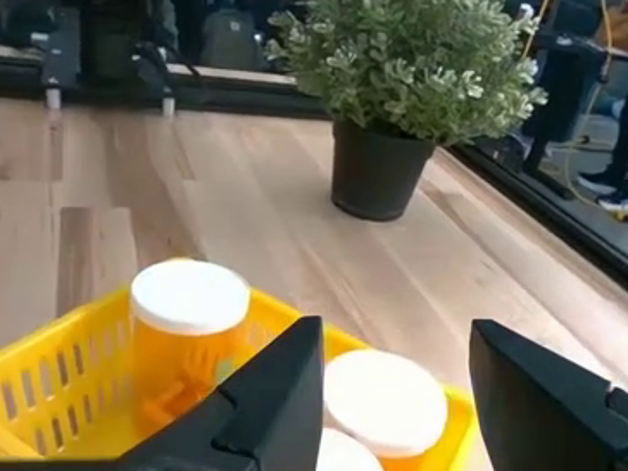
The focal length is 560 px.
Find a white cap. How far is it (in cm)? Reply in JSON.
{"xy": [190, 295], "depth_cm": 21.7}
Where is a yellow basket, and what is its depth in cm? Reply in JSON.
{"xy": [40, 402], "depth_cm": 20.5}
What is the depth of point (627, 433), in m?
0.062
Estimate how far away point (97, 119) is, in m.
0.528
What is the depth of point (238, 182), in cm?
47.8
